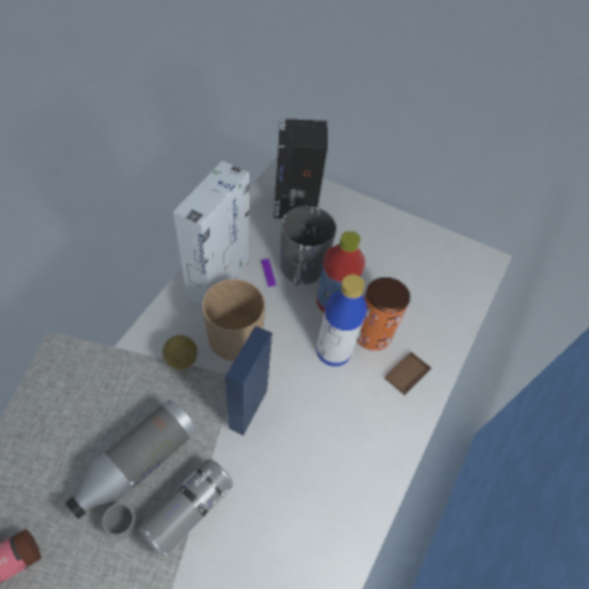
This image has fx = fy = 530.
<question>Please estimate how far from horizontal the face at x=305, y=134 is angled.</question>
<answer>0 deg.</answer>
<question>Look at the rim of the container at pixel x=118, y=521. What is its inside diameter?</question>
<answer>38 mm.</answer>
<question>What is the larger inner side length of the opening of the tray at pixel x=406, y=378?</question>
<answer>62 mm.</answer>
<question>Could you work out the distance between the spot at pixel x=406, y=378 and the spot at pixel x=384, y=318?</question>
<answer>122 mm.</answer>
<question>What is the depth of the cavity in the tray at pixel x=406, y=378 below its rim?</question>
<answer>8 mm.</answer>
